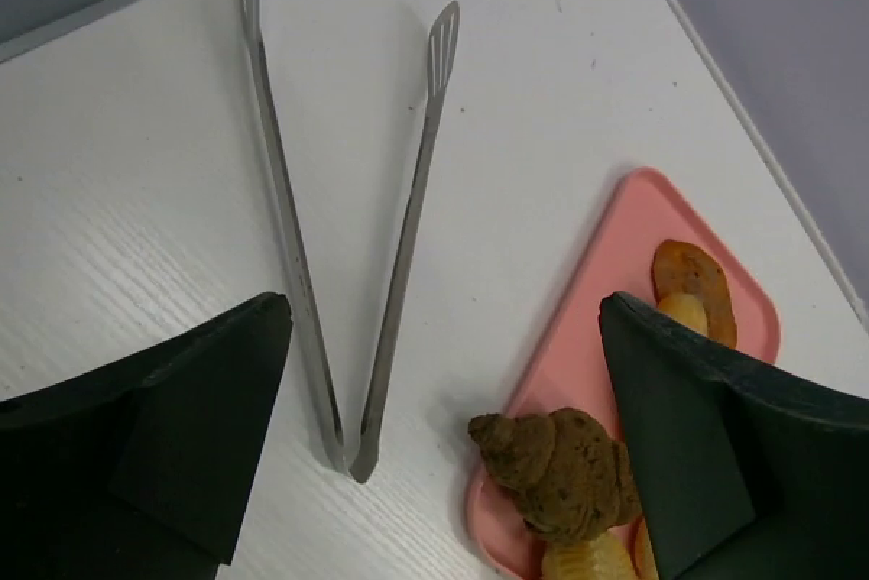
Taking min over x of the image's centre point and the yellow bun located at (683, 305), which would be picked, the object or the centre?
Answer: The centre
Would turning the camera to the left make the yellow bun drift toward the edge of the frame?
Answer: Yes
